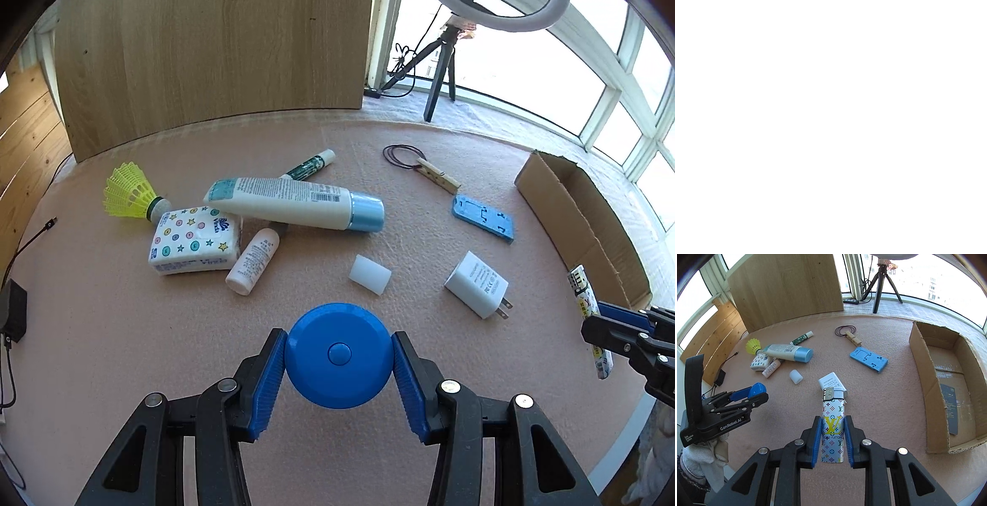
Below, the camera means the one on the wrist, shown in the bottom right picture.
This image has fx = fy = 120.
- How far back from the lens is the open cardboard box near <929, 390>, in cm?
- It's roughly 14.6 cm from the lens.
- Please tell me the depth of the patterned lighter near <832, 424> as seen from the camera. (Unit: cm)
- Around 11.3 cm.
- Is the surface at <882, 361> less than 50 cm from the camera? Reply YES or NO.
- YES.
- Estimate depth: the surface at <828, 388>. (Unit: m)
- I'd say 0.131 m.
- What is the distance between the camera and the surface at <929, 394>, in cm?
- The surface at <929, 394> sits about 14.6 cm away.
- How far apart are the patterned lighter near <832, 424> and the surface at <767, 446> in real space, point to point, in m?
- Best guess: 0.172 m.
